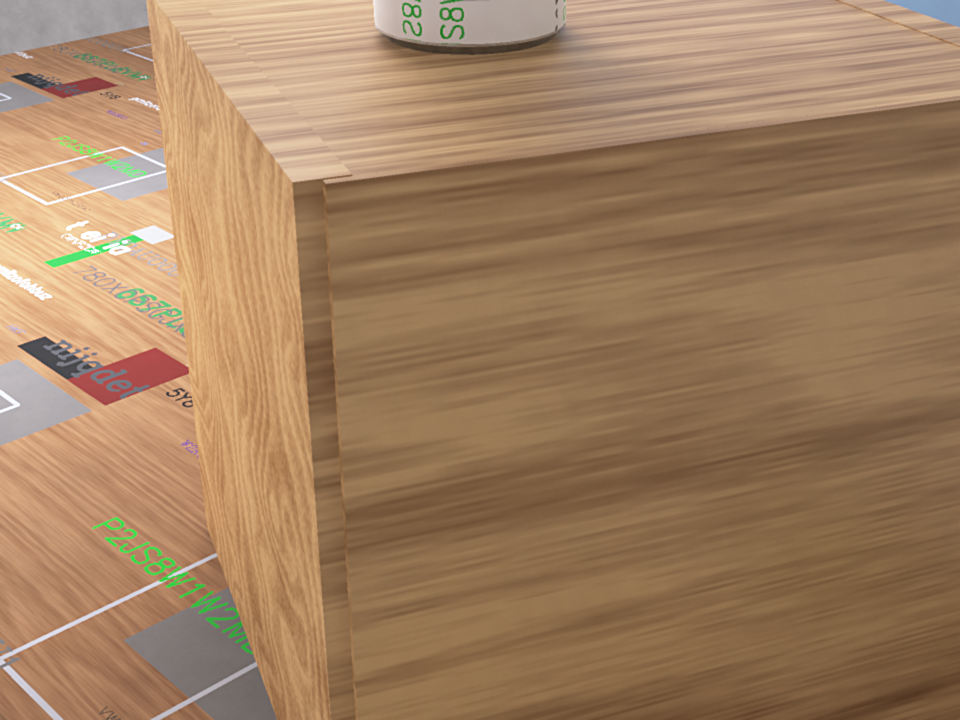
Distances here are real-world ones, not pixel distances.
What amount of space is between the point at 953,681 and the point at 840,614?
8.2 centimetres

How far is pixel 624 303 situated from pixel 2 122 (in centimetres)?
108.9

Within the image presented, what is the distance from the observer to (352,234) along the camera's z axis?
15.96 inches

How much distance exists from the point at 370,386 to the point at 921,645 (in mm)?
283

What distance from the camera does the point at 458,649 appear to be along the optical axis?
488mm

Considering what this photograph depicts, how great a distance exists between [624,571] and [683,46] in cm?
19.6

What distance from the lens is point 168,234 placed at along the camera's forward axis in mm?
1120

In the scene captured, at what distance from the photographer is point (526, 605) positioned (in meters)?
0.49

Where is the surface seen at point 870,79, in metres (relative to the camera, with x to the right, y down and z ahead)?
(0.135, -0.097, 0.485)

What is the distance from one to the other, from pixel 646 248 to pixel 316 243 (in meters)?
0.11

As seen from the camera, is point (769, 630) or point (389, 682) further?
point (769, 630)

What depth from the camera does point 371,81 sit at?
48.7 cm

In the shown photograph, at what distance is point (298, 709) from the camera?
552mm

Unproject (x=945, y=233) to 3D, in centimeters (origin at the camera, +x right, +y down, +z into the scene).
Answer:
(16.1, -4.4, 48.6)

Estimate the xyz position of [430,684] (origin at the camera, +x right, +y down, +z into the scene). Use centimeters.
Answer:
(-1.7, 11.4, 49.0)

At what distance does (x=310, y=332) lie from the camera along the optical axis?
418mm

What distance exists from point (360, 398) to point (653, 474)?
11.5 centimetres

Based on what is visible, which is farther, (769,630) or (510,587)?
(769,630)

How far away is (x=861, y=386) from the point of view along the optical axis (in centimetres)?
50.2

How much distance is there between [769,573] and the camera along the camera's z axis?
527mm
